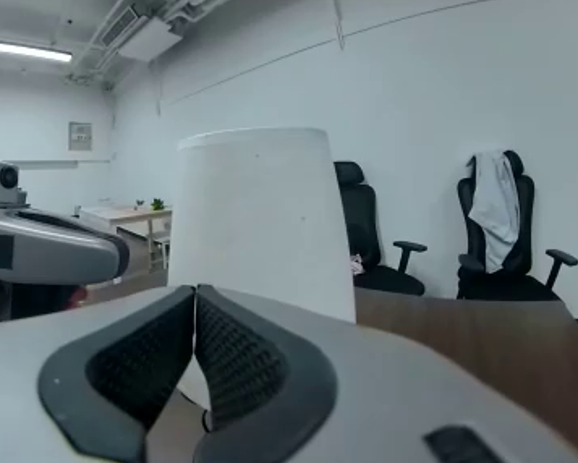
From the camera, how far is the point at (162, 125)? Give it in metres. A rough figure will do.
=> 2.9 metres.
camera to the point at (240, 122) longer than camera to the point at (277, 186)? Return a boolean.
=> True
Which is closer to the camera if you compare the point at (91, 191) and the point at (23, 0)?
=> The point at (23, 0).
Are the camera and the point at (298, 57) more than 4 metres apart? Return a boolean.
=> False
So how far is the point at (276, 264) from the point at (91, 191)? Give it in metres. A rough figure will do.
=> 5.1 metres.
